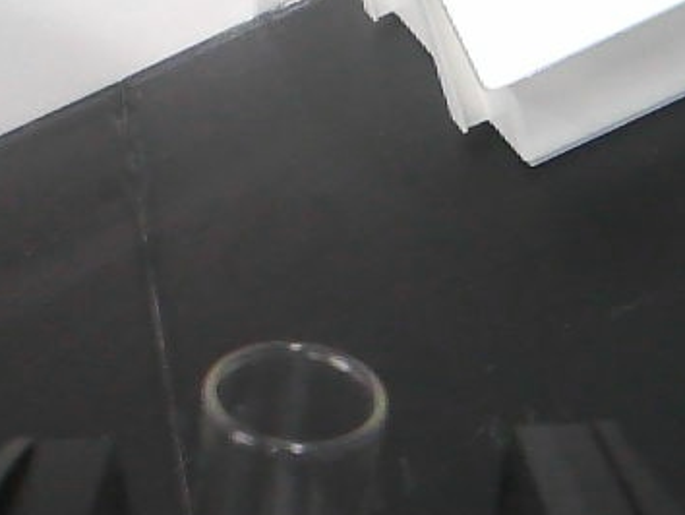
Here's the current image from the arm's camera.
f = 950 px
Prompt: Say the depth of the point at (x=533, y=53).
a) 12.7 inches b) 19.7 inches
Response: a) 12.7 inches

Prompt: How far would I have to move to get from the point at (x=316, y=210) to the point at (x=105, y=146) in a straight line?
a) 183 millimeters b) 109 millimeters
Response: a) 183 millimeters

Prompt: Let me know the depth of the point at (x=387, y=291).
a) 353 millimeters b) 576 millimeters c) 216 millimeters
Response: a) 353 millimeters

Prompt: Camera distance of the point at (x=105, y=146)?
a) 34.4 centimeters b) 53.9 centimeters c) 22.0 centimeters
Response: b) 53.9 centimeters

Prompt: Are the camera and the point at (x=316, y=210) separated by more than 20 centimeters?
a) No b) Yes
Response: b) Yes

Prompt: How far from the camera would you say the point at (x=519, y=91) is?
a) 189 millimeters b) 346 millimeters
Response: b) 346 millimeters

